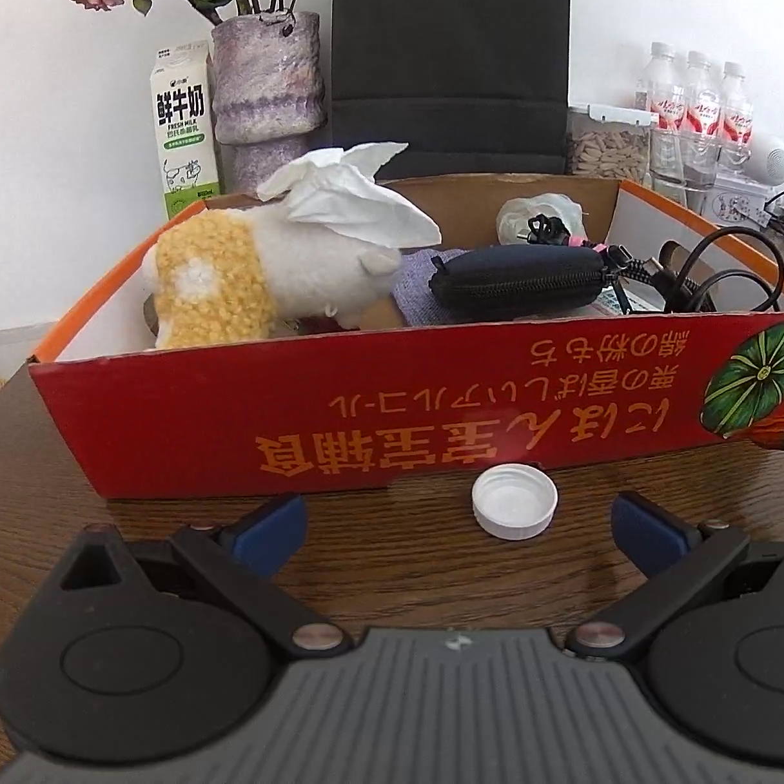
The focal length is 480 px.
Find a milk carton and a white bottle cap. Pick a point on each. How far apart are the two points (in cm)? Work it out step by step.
Milk carton: at (179, 80), depth ≈ 40.7 cm
White bottle cap: at (512, 497), depth ≈ 16.8 cm
Gap across the image ≈ 51.4 cm
Depth gap = 40.7 - 16.8 = 23.9 cm
Straight-line distance = sqrt(gap across the image^2 + depth gap^2) = sqrt(51.4^2 + 23.9^2) = 56.7 cm
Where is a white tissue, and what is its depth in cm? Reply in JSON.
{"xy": [329, 188], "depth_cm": 18.3}
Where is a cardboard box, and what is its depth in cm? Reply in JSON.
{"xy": [383, 401], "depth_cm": 15.1}
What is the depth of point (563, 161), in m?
0.49
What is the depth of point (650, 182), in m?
0.51
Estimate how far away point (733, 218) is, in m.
0.52
